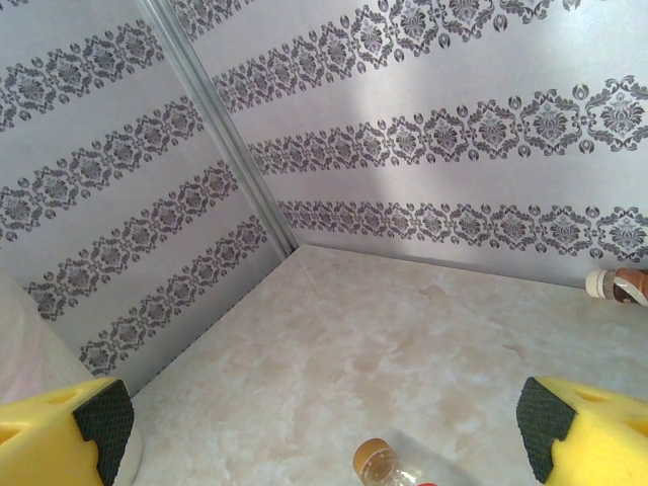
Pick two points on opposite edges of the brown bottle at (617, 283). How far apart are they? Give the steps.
Physical size ≈ 3.2 cm
Edge pixels: (616, 300), (619, 269)
Apparent size = sqrt((619 - 616)^2 + (300 - 269)^2) = 31 px
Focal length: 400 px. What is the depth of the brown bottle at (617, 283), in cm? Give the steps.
Distance = focal length * physical size / apparent size = 400 * 3.2 / 31 = 41.3 cm
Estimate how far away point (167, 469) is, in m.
0.51
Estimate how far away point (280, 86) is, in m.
0.63
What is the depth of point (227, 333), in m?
0.71
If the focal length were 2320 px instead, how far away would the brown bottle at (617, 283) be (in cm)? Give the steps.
Distance = focal length * physical size / apparent size = 2320 * 3.2 / 31 = 239.5 cm
